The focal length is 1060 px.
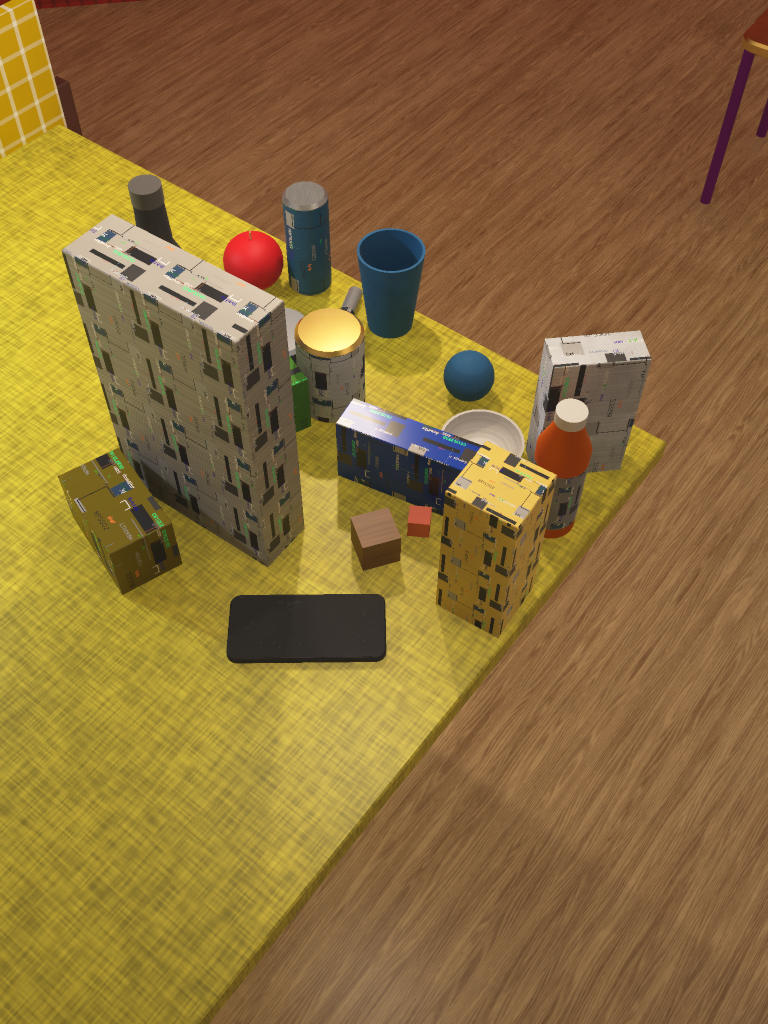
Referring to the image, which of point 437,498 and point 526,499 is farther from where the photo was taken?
point 437,498

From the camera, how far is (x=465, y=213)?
9.263 feet

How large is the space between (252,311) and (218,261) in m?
0.542

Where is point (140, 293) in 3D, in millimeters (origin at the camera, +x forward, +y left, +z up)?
(849, 196, 176)

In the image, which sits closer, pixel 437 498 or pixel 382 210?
pixel 437 498

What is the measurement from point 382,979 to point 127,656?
36.48 inches

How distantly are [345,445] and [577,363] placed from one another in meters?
0.249

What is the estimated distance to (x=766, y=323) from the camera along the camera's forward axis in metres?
2.574

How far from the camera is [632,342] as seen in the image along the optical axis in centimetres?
102.0

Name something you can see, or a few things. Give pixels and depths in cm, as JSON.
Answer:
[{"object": "ball", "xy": [469, 375], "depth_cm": 115.5}, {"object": "can", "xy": [307, 237], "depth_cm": 122.9}]

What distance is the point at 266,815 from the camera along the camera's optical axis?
90.7cm

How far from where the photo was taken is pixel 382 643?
100.0 centimetres

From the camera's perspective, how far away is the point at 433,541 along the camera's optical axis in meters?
1.082

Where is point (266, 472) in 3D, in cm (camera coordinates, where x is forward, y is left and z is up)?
(96.0, 10.7, 3.6)

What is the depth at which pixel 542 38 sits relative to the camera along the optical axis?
336.1 centimetres

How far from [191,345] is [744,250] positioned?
2.242 meters

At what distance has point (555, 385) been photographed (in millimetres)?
1019

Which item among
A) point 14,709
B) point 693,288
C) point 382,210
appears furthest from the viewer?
point 382,210
